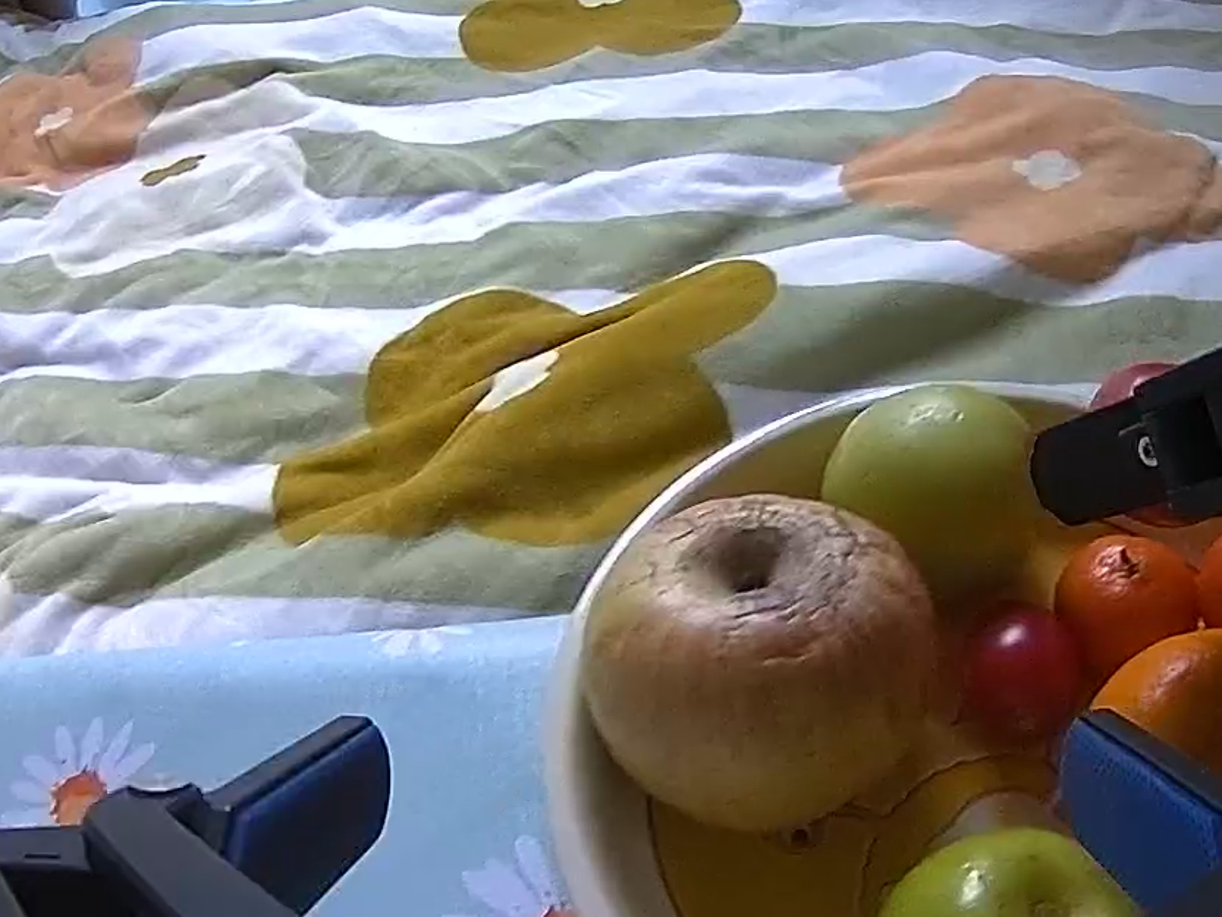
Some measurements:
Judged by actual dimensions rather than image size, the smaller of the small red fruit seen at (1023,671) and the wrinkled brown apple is the small red fruit.
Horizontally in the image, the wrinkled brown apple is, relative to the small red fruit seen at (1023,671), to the left.
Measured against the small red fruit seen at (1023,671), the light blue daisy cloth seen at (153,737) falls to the left in the image.
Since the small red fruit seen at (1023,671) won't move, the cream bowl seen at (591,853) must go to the right in the image to meet it.
